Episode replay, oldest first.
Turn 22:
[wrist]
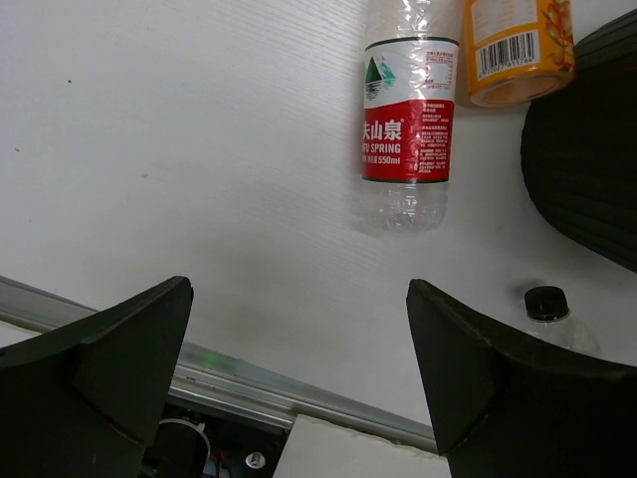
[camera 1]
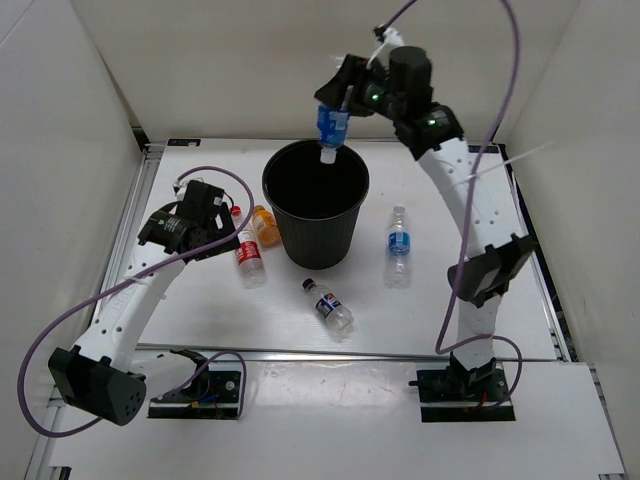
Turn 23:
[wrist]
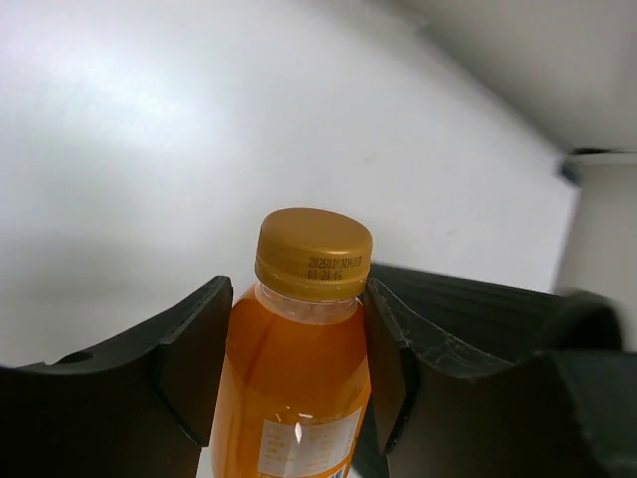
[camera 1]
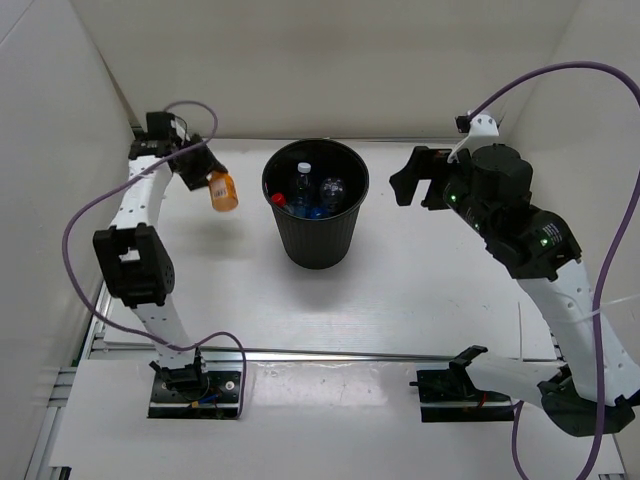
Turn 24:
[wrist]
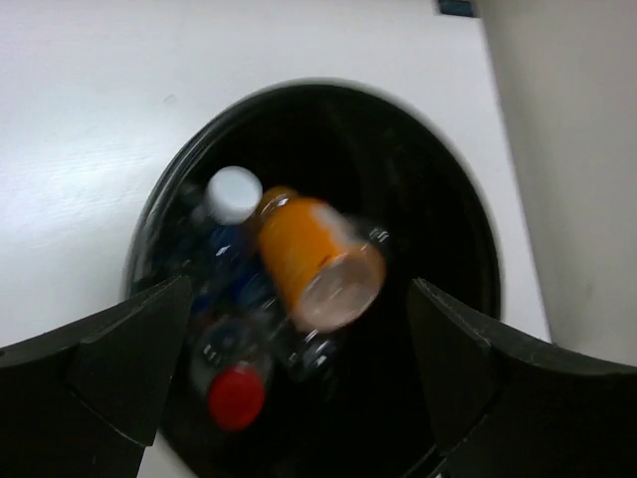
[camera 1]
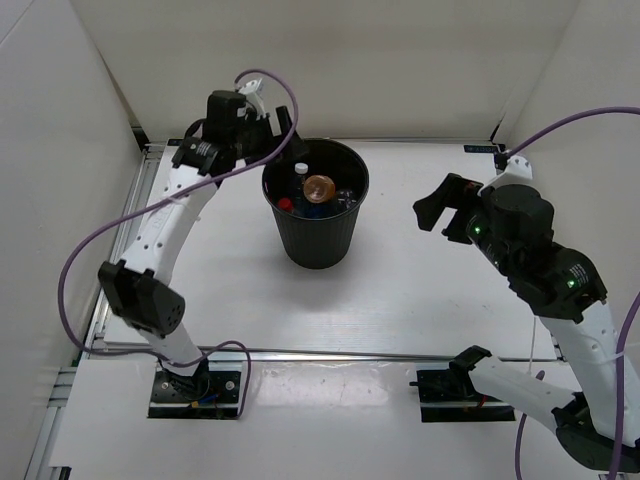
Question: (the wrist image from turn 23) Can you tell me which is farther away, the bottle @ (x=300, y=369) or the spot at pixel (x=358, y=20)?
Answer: the spot at pixel (x=358, y=20)

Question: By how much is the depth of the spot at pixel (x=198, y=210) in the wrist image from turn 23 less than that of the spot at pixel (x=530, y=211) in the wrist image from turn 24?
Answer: 0.388 m

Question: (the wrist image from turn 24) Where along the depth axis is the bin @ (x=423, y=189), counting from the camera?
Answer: 0.276 m

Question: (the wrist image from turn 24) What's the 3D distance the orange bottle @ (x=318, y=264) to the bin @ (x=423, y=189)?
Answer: 0.097 m

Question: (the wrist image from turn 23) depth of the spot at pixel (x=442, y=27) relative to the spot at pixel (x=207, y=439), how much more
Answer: 0.373 m

